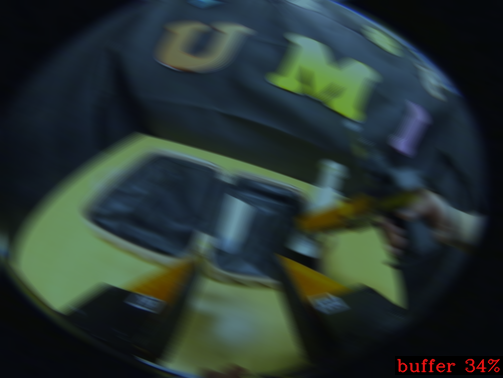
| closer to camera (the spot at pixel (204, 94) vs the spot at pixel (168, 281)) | the spot at pixel (168, 281) |
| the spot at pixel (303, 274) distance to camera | 10.6 cm |
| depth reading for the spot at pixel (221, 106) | 48.9 cm |
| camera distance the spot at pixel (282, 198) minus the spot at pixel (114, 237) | 30.4 cm |
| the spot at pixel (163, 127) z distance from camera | 53.5 cm |
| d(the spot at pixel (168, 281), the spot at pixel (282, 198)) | 42.7 cm |
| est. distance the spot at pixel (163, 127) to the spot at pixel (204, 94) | 21.7 cm |
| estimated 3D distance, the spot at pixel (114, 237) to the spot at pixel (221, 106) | 51.8 cm |
